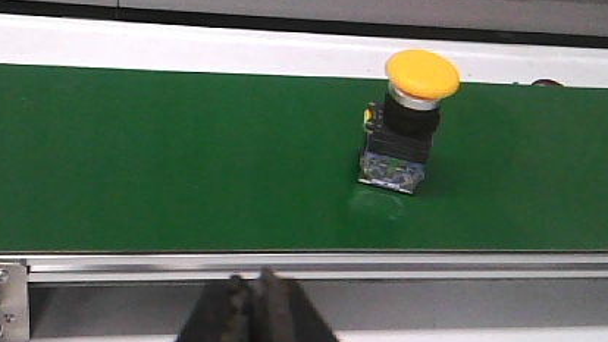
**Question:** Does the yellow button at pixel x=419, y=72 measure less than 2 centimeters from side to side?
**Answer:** nope

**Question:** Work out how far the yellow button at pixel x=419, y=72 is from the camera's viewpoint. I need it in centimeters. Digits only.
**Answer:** 37.5

